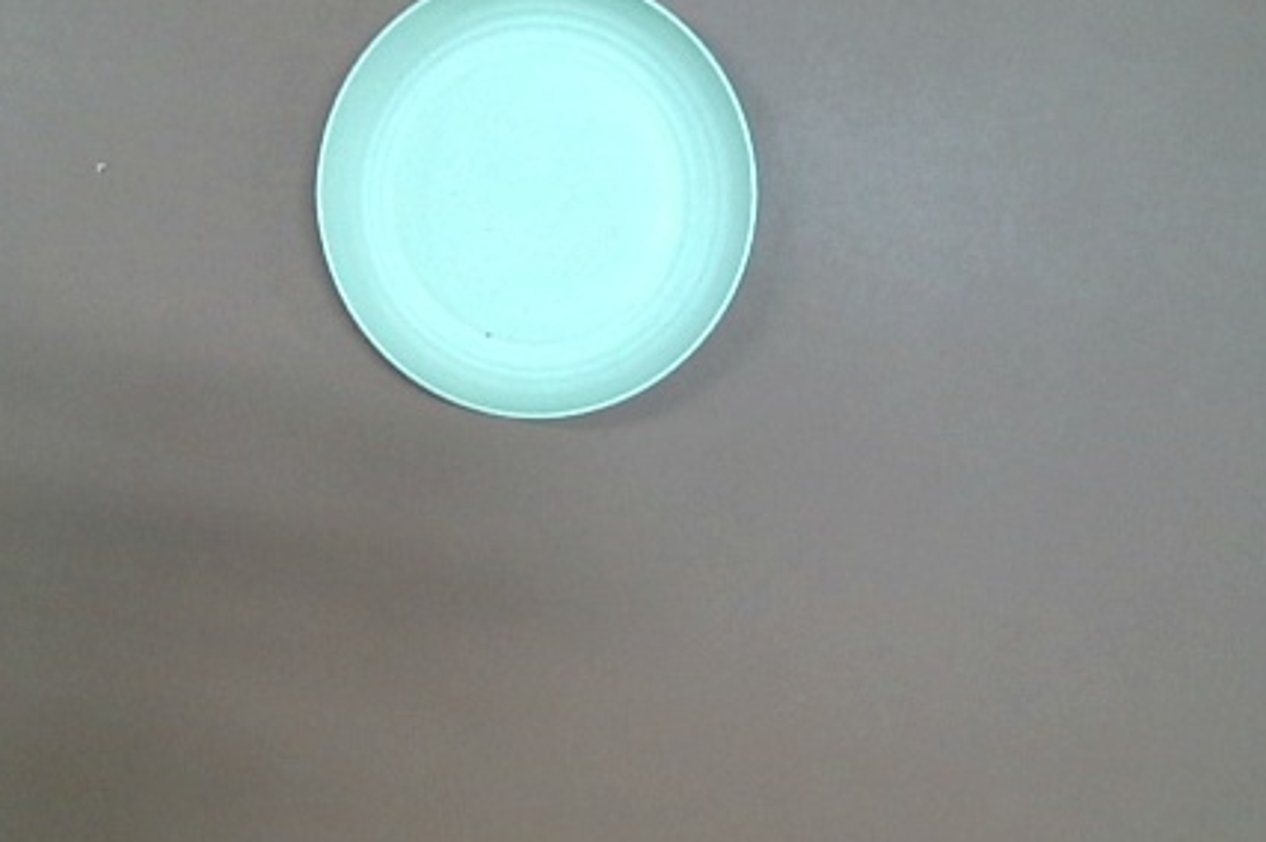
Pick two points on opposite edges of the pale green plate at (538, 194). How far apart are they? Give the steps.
Real span ~ 22.9 cm
Edges: (315, 194), (757, 194)
Apparent span = 757 - 315 = 442 px
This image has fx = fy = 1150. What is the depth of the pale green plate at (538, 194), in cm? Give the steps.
Distance from the camera = focal length * real span / apparent span = 1150 * 22.9 / 442 = 59.6 cm
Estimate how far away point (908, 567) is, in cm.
64.1
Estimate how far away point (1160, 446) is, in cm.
62.5
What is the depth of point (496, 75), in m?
0.592
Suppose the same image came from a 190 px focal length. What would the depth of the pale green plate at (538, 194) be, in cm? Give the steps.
Distance from the camera = focal length * real span / apparent span = 190 * 22.9 / 442 = 9.8 cm
